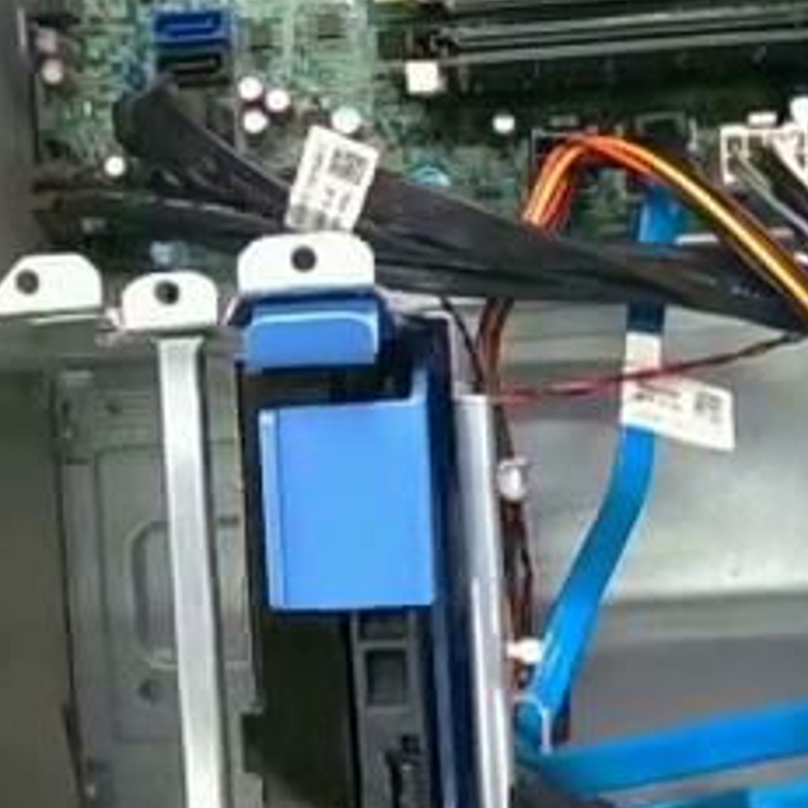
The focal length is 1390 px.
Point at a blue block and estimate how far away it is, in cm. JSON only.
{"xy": [348, 470], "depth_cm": 17.8}
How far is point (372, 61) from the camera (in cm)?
31.7
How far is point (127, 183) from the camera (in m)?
0.306
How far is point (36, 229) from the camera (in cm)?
30.7
